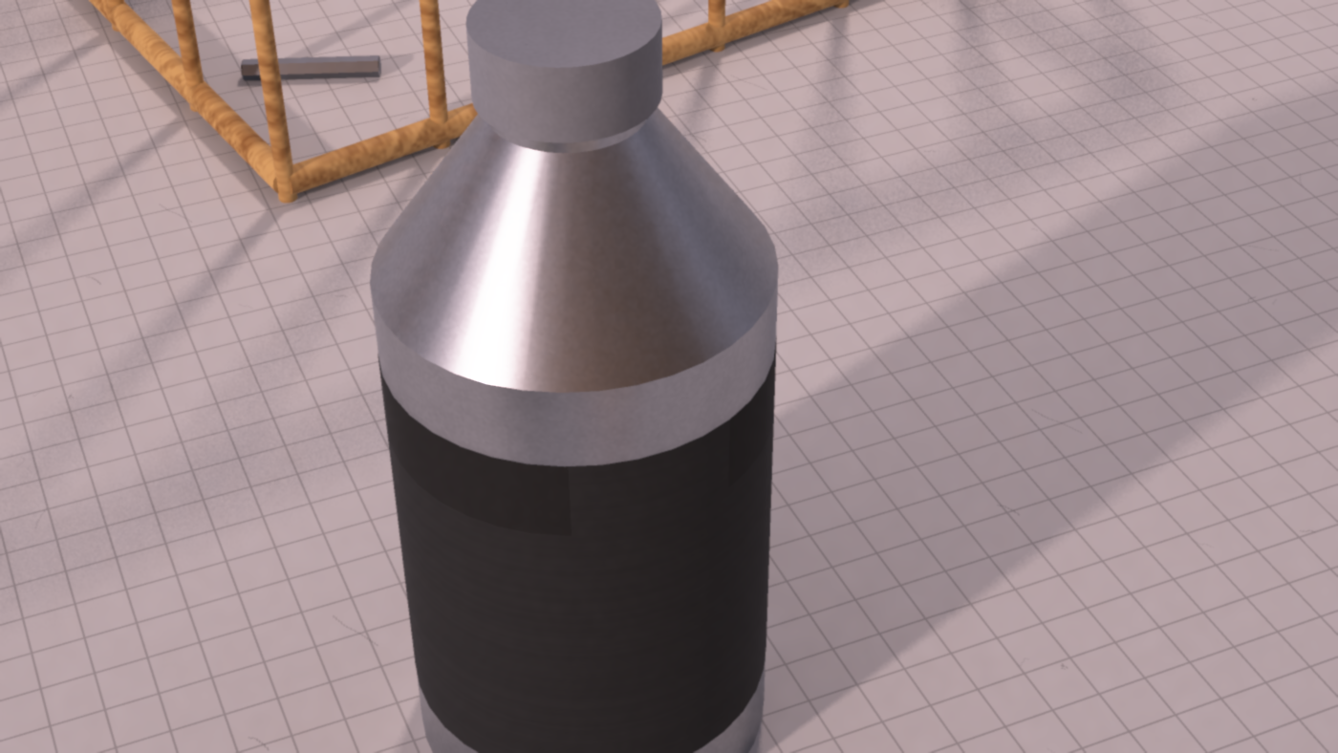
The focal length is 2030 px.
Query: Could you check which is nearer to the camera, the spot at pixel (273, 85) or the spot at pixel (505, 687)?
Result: The spot at pixel (505, 687)
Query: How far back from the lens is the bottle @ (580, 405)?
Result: 31.5 cm
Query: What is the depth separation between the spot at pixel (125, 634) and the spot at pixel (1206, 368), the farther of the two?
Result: 6.7 cm
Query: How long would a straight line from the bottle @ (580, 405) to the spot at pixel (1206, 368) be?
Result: 22.3 cm
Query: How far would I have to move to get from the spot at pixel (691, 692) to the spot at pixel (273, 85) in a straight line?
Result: 23.1 cm
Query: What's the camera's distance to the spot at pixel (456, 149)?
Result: 32.6 cm
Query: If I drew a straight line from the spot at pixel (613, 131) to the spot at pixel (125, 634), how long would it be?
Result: 17.7 cm
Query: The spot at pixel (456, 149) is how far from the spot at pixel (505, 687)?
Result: 9.7 cm
